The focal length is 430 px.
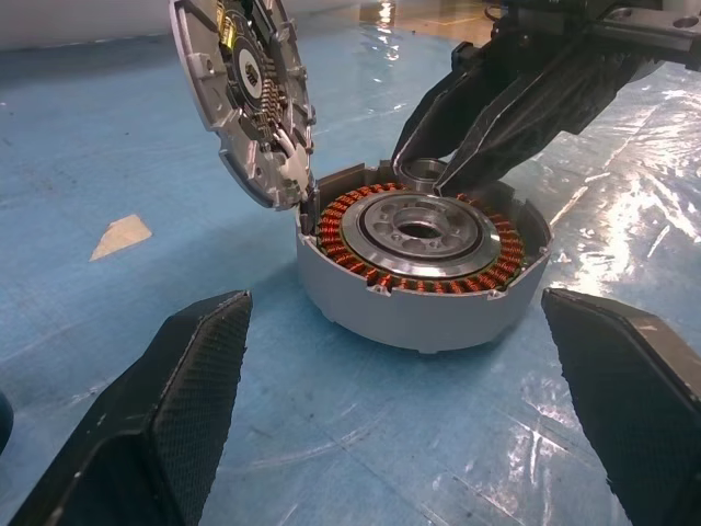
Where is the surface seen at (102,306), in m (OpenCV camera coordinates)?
(-0.097, 0.016, 0.167)

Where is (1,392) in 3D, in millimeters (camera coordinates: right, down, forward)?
(-101, 37, 123)

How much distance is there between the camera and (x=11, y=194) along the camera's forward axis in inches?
9.09

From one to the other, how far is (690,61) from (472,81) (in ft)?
0.222

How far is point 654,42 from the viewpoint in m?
0.130

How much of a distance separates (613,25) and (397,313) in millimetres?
118

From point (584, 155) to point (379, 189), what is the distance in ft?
0.666

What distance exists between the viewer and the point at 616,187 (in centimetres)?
26.4

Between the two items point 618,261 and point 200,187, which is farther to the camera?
point 200,187

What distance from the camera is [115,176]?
254mm

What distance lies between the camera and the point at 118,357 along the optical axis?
0.148 m

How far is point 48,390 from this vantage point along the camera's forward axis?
0.136 metres

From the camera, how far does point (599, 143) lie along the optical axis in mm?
325

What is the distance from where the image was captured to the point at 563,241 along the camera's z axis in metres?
0.214

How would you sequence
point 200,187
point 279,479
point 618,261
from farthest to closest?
1. point 200,187
2. point 618,261
3. point 279,479

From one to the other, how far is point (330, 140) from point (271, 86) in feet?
0.548

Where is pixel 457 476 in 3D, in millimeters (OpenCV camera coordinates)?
(29, 58, 118)

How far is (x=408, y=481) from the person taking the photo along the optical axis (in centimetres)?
11.6

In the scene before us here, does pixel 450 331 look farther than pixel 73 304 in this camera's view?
No

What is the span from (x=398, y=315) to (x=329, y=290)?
0.085 feet

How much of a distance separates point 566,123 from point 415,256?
0.072 meters

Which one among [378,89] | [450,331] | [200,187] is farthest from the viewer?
[378,89]

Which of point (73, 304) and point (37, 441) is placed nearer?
point (37, 441)
